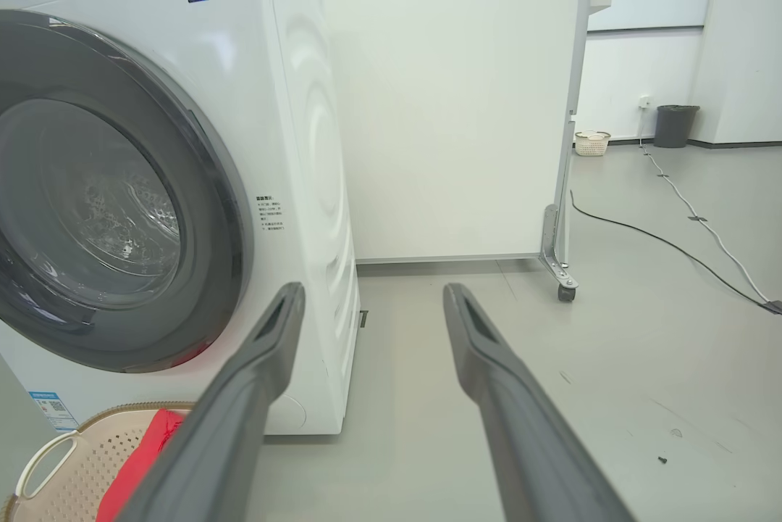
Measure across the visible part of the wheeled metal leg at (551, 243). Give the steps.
Real size ≈ 27.0 cm
Endpoints: (544, 213), (566, 300)
Size in pixels = √((566 − 544)² + (300 − 213)²) = 90 px
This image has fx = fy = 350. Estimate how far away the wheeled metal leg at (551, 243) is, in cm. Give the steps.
Depth = focal length × real size / size in pixels = 350 × 27.0 / 90 = 105.0 cm
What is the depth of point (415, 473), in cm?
59.9
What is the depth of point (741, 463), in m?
0.518
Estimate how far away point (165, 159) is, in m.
0.400
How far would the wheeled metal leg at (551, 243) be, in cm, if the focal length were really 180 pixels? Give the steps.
Depth = focal length × real size / size in pixels = 180 × 27.0 / 90 = 54.0 cm
